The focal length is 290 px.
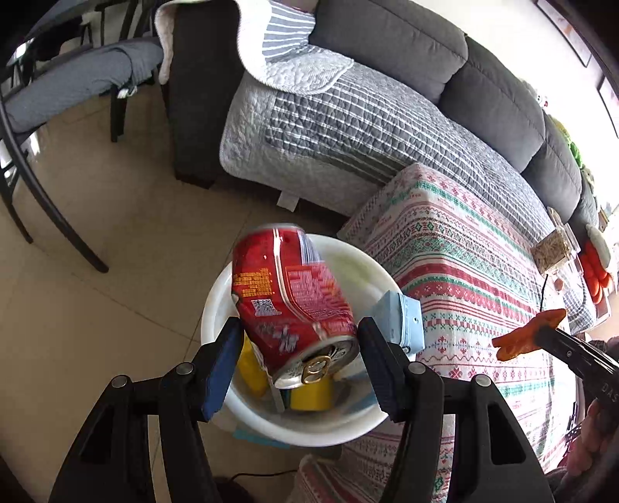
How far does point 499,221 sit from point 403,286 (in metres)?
0.34

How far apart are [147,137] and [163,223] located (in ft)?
1.56

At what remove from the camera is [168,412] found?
0.05 metres

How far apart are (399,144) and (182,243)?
52.4 cm

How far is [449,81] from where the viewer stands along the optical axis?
0.59 metres

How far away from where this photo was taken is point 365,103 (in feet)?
1.19

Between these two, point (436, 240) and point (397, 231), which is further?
point (397, 231)

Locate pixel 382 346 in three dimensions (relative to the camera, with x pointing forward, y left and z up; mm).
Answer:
(83, -30, -32)

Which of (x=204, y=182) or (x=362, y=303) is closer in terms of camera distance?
(x=362, y=303)

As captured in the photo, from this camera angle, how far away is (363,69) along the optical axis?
20.84 inches

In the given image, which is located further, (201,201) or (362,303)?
(201,201)

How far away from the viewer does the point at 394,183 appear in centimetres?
40.5

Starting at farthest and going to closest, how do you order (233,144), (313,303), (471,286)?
(233,144) > (471,286) > (313,303)

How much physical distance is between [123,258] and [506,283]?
79.4 cm

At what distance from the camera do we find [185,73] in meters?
0.34

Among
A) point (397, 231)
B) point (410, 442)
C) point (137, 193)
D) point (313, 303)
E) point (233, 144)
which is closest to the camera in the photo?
point (410, 442)

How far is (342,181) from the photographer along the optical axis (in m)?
0.48

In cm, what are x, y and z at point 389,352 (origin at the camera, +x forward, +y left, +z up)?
(7.8, -3.2, -3.3)

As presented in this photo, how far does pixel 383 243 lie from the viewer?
1.227 feet

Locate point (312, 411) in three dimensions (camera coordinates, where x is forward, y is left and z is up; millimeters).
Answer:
(201, -9, -146)

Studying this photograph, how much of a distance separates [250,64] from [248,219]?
39.4 cm

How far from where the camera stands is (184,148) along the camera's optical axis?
508 millimetres

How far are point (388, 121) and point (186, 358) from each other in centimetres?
59.5
